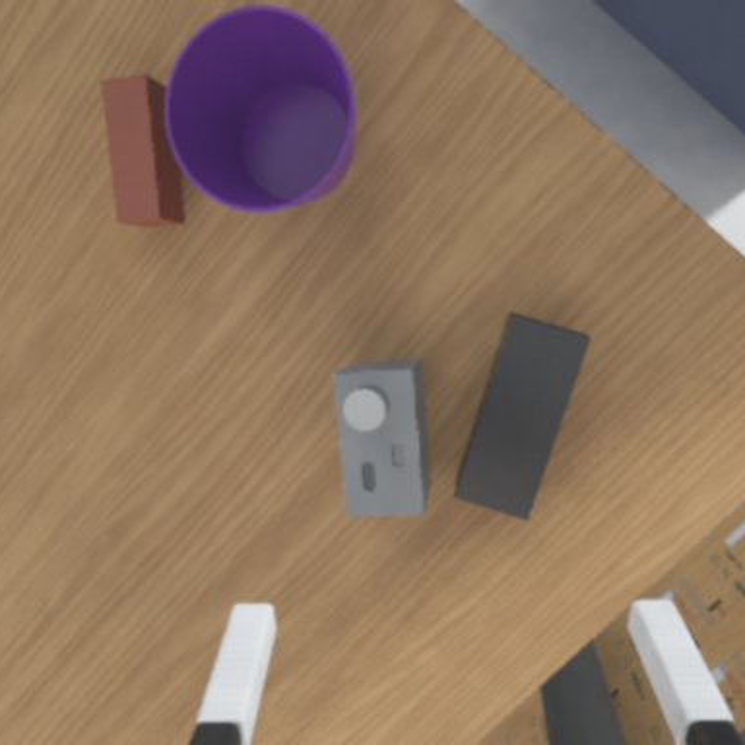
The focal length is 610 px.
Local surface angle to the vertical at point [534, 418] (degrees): 90
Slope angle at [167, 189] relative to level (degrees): 89
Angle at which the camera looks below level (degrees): 78
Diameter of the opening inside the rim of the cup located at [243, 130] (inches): 3.5
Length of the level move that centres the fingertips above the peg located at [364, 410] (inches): 2.1
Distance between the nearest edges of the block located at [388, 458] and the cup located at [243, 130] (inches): 3.4
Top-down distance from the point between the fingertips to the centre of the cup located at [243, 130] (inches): 7.6
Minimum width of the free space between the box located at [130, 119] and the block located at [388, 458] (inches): 5.2
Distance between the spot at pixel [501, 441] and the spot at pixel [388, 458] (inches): 2.4
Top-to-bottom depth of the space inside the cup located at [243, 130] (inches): 2.4
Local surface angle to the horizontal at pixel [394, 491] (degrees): 0
